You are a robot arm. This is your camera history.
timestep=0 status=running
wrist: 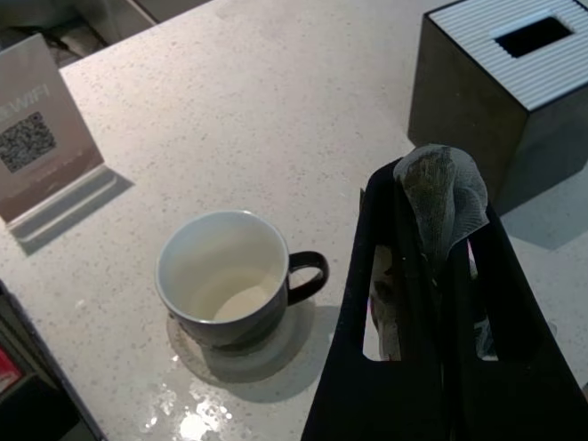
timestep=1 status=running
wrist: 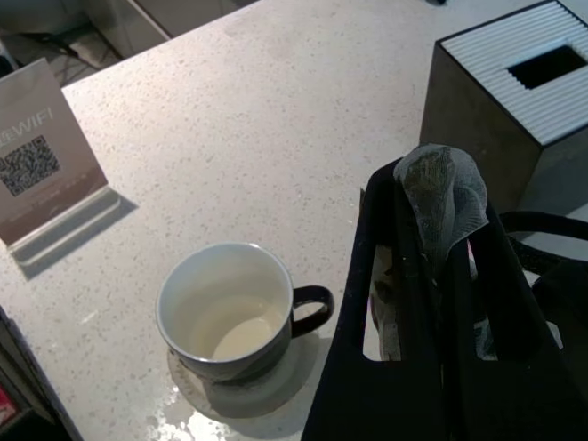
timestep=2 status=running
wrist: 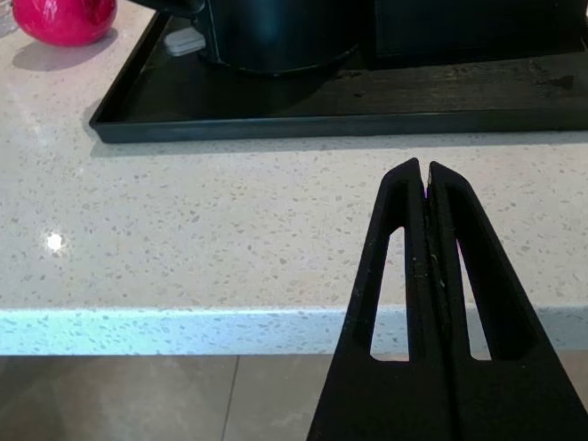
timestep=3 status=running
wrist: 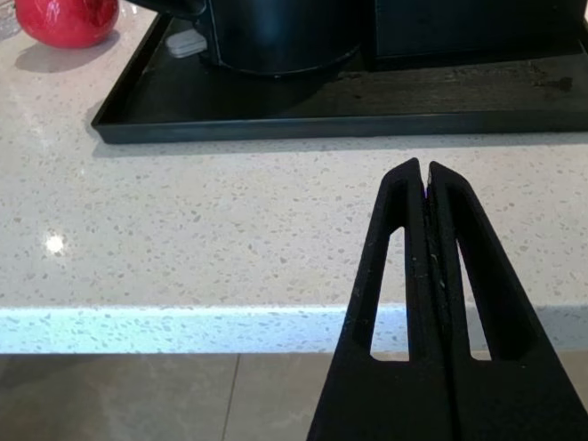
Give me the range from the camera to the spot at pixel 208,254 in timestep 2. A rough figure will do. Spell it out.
Thirteen inches.
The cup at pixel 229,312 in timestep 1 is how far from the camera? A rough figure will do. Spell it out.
Eighteen inches.
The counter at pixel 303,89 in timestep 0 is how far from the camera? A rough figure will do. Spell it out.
Twenty-five inches.
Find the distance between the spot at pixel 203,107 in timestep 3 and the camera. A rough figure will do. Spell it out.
Seventeen inches.
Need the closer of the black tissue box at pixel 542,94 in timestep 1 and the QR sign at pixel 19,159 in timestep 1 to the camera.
The black tissue box.
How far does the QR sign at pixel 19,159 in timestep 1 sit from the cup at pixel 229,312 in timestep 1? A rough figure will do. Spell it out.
Eight inches.
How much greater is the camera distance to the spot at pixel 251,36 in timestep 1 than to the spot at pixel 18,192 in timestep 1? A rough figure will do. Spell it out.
Seven inches.
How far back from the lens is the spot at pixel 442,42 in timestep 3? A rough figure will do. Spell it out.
Seventeen inches.
